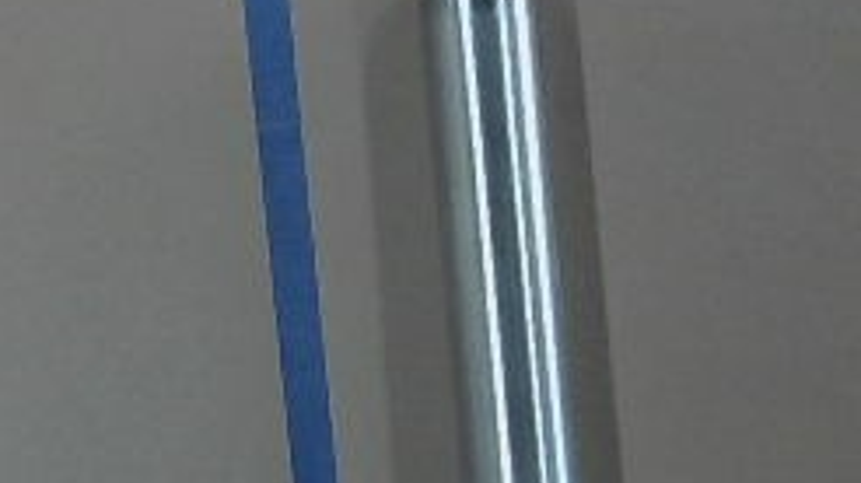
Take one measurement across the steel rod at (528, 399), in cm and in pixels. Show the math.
Actual size ≈ 2.4 cm
Opposite edges: (461, 404), (573, 396)
Size in the image = √((573 - 461)² + (404 - 396)²) = 112 px
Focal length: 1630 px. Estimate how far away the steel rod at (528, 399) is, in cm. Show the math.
Distance from the camera = focal length × actual size / size in the image = 1630 × 2.4 / 112 = 34.9 cm
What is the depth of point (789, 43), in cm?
35.5
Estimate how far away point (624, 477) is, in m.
0.36
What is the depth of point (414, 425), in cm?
36.0
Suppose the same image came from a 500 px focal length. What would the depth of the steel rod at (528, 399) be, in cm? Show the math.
Distance from the camera = focal length × actual size / size in the image = 500 × 2.4 / 112 = 10.7 cm
